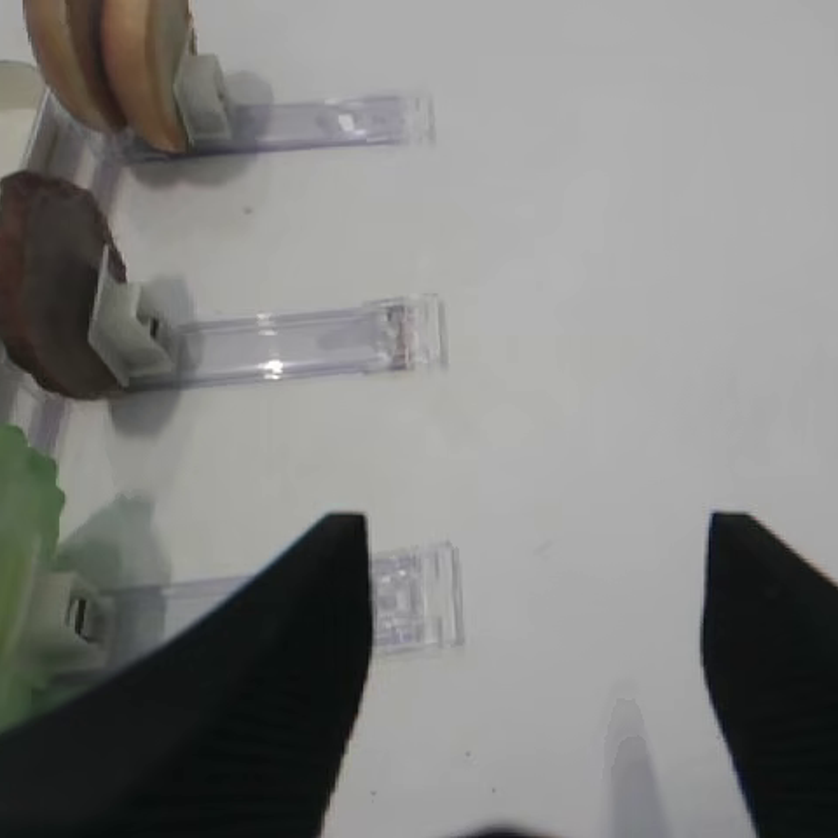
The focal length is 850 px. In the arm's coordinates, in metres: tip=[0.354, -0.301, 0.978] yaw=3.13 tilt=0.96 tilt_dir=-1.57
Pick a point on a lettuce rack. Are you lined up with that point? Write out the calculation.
Lettuce rack: pixel (411, 597)
Going straight down, the gripper lands at: (545, 793)
Error right in the image ≈ -0.051 m
Error up in the image ≈ 0.068 m
Image right, in the arm's axes = (cos(yaw), sin(yaw)) = (cos(3.13), sin(3.13)) = (-1.000, 0.012)
Image up, in the arm's axes = (-sin(yaw), cos(yaw)) = (-0.012, -1.000)
Move = error right × image right + error up × image up = -0.051 × (-1.000, 0.012) + 0.068 × (-0.012, -1.000) = (0.050, -0.069) m
New position = tip + move = (0.354, -0.301) + (0.050, -0.069) = (0.404, -0.370) m
Length of the move = √(0.050² + (-0.069)²) = 0.085 m
Lined up (within 0.02 m)? 0.085 ≥ 0.02, so no
